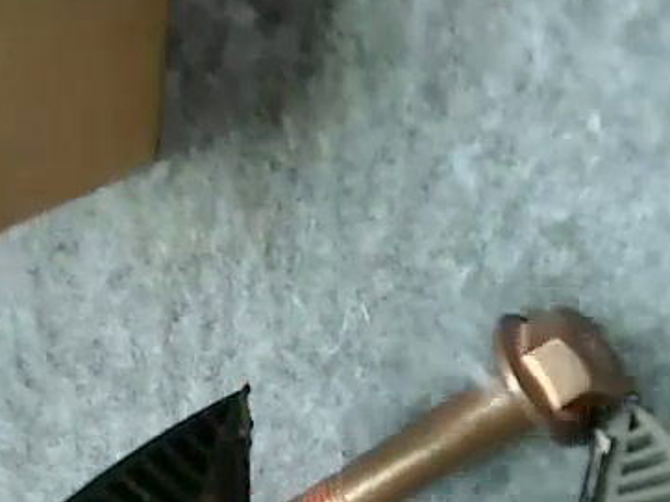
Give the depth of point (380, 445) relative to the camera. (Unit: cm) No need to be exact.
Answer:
Roughly 13 cm.
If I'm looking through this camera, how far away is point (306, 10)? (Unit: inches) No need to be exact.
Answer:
Point (306, 10) sits about 5 in away.
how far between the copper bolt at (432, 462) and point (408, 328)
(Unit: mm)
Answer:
Roughly 20 mm in a straight line.
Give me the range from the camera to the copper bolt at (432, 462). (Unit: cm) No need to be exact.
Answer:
The camera is 13 cm from the copper bolt at (432, 462).
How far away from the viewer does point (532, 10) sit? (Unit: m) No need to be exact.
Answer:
Approximately 0.11 m.
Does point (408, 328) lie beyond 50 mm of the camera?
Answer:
yes
